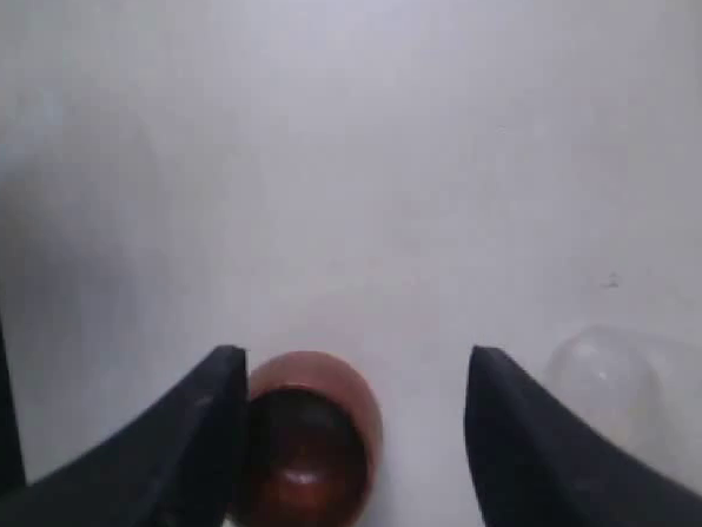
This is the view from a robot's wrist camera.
In the gripper's frame, the wooden cup near (311, 447)'s up/down displacement from the approach line is 14 centimetres down.
Measured along the approach axis, the fingertips are short of the bottle near (629, 387) by 15 centimetres.
To grasp the wooden cup near (311, 447), the jaws have to slide left.
The camera is separated from the wooden cup near (311, 447) by 30 centimetres.
The side-to-side move that centers the gripper on the bottle near (629, 387) is 14 centimetres right.
